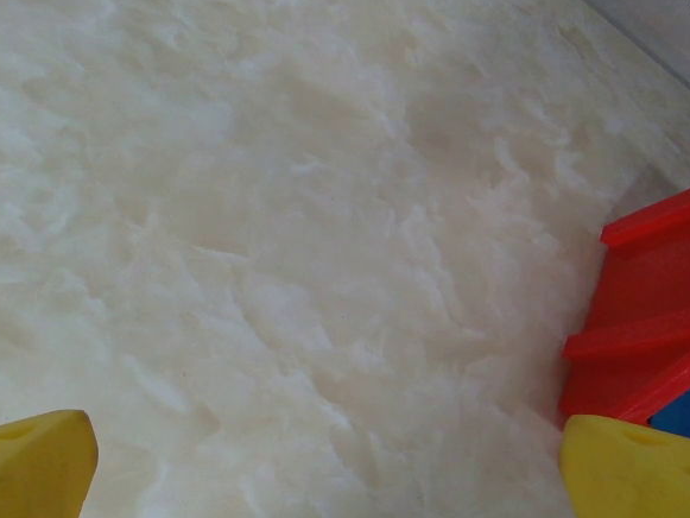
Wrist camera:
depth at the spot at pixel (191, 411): 17.0 cm.
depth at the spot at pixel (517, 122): 31.1 cm.
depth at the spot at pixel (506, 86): 31.9 cm.
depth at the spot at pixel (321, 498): 17.9 cm.
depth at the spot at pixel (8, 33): 18.8 cm.
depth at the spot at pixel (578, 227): 30.1 cm.
